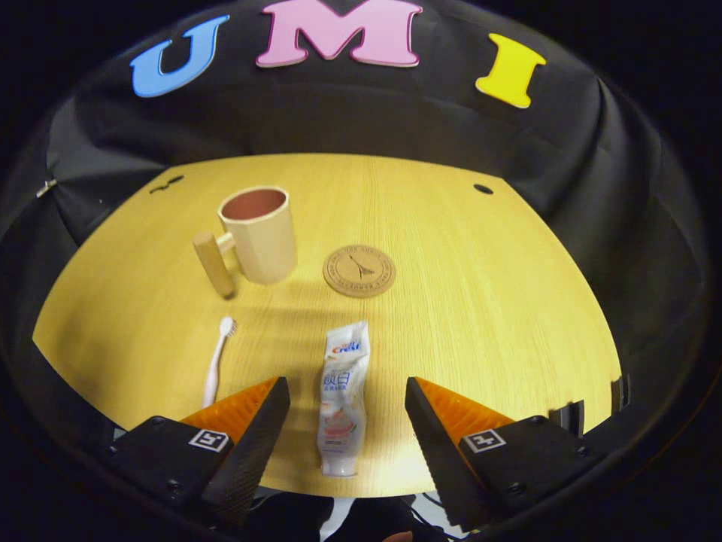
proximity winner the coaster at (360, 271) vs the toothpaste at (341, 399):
toothpaste
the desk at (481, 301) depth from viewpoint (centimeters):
27.1
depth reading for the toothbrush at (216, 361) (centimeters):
18.9
